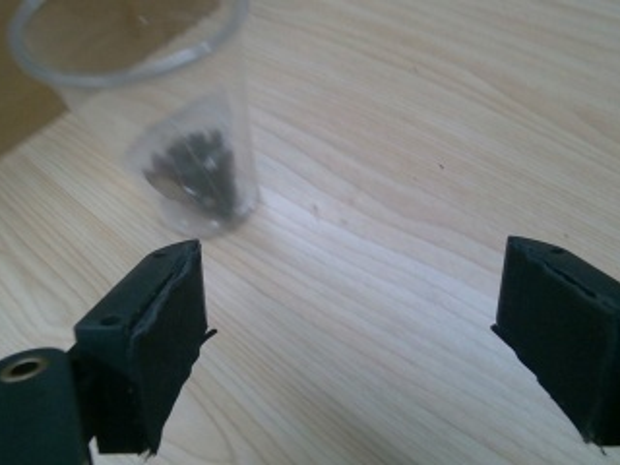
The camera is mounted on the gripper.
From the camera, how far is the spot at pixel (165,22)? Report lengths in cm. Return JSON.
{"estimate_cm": 27.0}
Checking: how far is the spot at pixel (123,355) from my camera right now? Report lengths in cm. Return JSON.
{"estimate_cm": 6.5}
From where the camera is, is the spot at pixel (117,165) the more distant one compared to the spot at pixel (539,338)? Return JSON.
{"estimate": true}
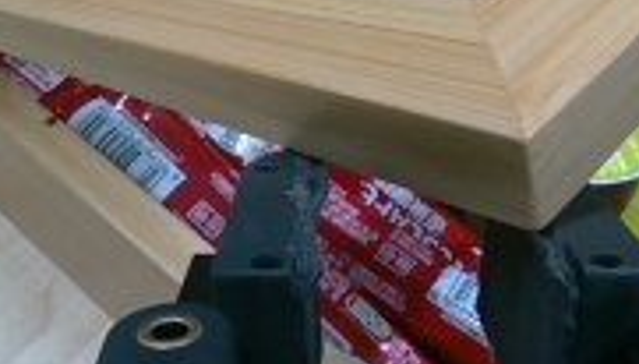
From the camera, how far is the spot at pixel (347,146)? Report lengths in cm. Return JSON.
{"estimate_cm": 9.7}
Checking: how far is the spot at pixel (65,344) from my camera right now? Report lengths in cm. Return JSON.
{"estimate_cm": 24.1}
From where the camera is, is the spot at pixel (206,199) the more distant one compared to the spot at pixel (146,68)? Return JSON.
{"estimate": true}
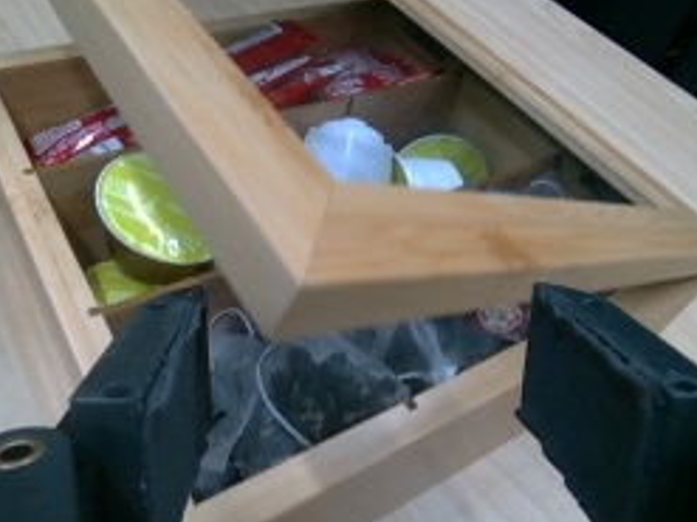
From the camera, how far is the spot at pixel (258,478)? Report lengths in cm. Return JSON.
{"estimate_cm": 15.5}
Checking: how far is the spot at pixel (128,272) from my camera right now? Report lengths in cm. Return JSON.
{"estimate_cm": 22.3}
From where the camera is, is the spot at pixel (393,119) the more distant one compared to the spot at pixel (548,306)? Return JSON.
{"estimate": true}
